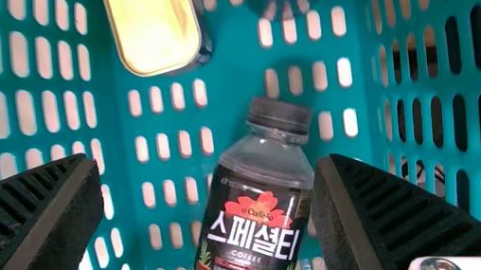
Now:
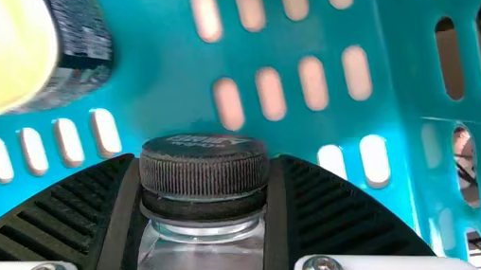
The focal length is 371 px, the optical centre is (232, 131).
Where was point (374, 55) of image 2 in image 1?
[354, 62]
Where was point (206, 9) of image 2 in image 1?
[265, 30]
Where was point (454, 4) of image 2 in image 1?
[386, 39]
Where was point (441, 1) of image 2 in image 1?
[382, 37]
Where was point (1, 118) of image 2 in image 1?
[141, 80]
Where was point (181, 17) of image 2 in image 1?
[251, 33]
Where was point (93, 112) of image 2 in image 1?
[195, 80]
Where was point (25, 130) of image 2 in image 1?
[154, 87]
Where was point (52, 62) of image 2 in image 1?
[197, 49]
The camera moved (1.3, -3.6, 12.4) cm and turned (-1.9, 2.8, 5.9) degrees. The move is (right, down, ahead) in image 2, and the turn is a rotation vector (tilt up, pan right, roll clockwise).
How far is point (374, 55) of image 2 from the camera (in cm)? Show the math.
Same point in image 1: (354, 62)
Lens distortion: small
Without the rotation = (354, 62) rotated by (1.9, -2.8, -5.9) degrees = (327, 39)
Shift in x = 327 - 374 = -47 px
Pixels from centre = 327 - 232 = 95 px
Depth = (focal length * move right - pixels from centre * move ahead) / shift = (371 * 1.3 - 95 * 12.4) / (-47) = (482.3 - 1178) / (-47) = -695.7 / (-47) = 14.8 cm
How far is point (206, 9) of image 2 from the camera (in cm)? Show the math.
Same point in image 1: (265, 30)
Lens distortion: small
Without the rotation = (265, 30) rotated by (1.9, -2.8, -5.9) degrees = (236, 15)
Shift in x = 236 - 206 = 30 px
Pixels from centre = 236 - 232 = 4 px
Depth = (focal length * move right - pixels from centre * move ahead) / shift = (371 * 1.3 - 4 * 12.4) / 30 = (482.3 - 49.6) / 30 = 432.7 / 30 = 14.4 cm
